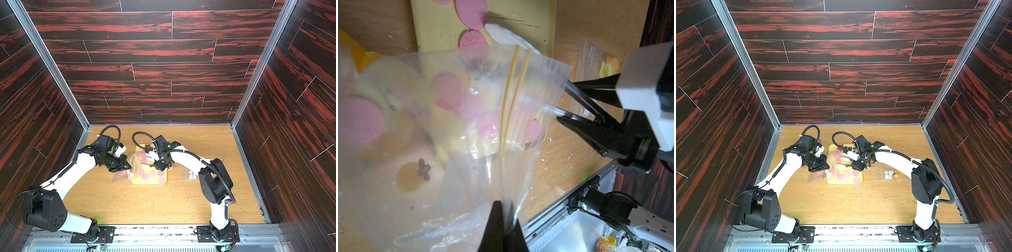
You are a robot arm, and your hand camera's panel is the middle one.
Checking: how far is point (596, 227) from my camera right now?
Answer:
approx. 71.5cm
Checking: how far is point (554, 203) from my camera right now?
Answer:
approx. 43.0cm
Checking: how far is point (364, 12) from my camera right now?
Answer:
approx. 12.6cm
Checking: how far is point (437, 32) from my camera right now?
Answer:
approx. 16.0cm
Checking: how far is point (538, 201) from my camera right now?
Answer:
approx. 37.7cm
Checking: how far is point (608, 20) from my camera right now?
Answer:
approx. 39.0cm
